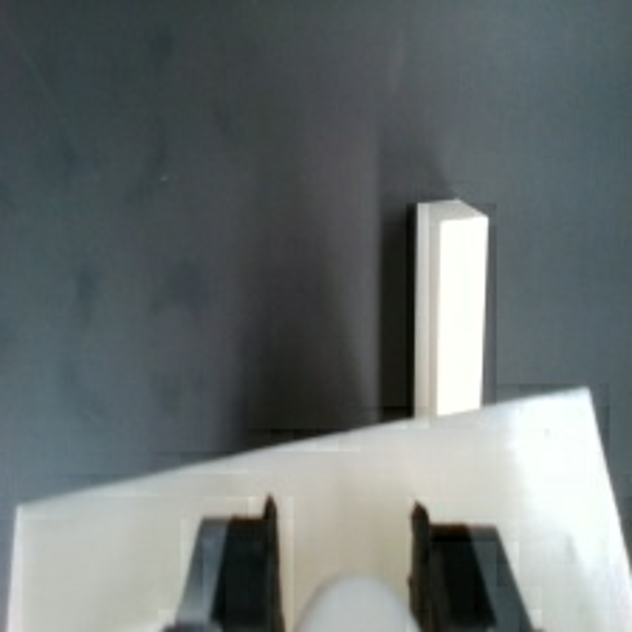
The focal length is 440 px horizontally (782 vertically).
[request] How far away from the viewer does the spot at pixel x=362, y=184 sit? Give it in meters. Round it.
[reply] 0.21 m.
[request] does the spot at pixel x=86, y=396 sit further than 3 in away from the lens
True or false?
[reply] True.
